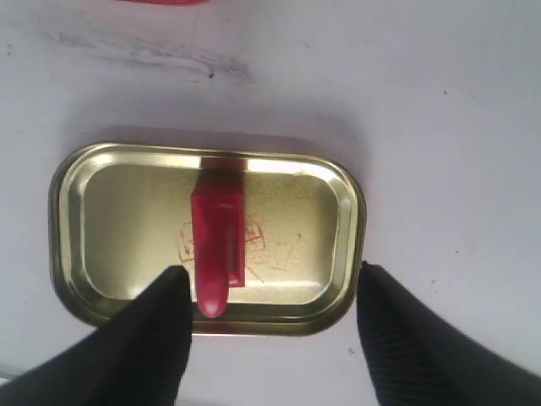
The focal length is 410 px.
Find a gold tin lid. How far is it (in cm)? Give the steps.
Pixel: (119, 199)
Endpoints: (50, 231), (360, 250)
Apparent size = √((360 - 50)² + (250 - 231)²) = 311 px
Actual size ≈ 13.7 cm
Distance = focal length × actual size / apparent size = 410 × 13.7 / 311 = 18.1 cm
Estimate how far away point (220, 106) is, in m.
0.179
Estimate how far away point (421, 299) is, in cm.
20.2
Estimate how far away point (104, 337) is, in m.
0.080
